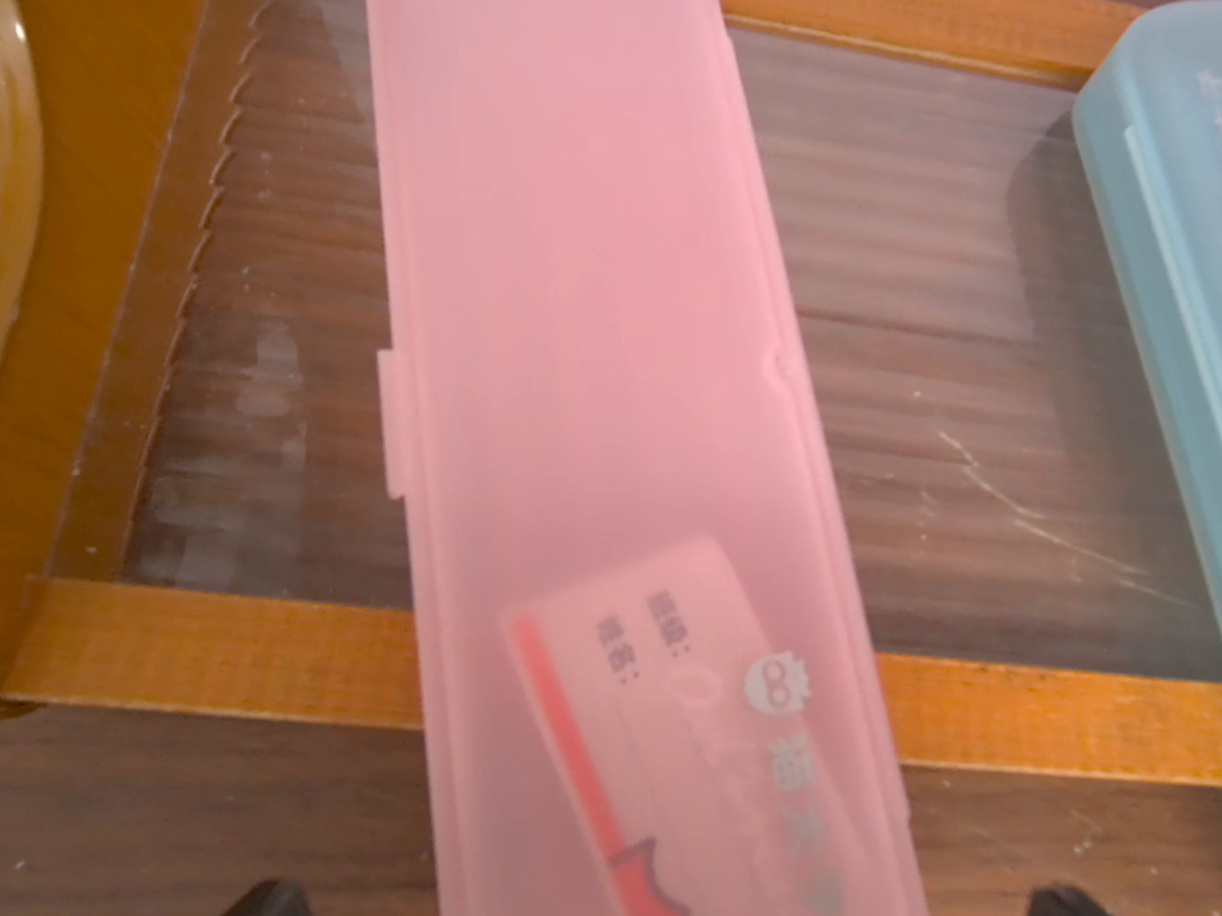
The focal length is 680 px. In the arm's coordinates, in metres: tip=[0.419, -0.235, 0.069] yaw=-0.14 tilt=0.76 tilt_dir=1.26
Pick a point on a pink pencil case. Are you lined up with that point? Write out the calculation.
Pink pencil case: at (682, 906)
Where the gripper would land if it went straight down: (678, 885)
Gap right in the image ~ 0.000 m
Gap up in the image ~ -0.003 m
Image right, in the arm's axes = (cos(yaw), sin(yaw)) = (cos(-0.14), sin(-0.14)) = (0.990, -0.140)
Image up, in the arm's axes = (-sin(yaw), cos(yaw)) = (0.140, 0.990)
Move = gap right * image right + gap up * image up = 0.000 * (0.990, -0.140) + (-0.003) * (0.140, 0.990) = (0.000, -0.003) m
New position = tip + move = (0.419, -0.235) + (0.000, -0.003) = (0.419, -0.238) m
Length of the move = sqrt(0.000**2 + (-0.003)**2) = 0.003 m
Lined up (within 0.02 m)? 0.003 < 0.02, so yes
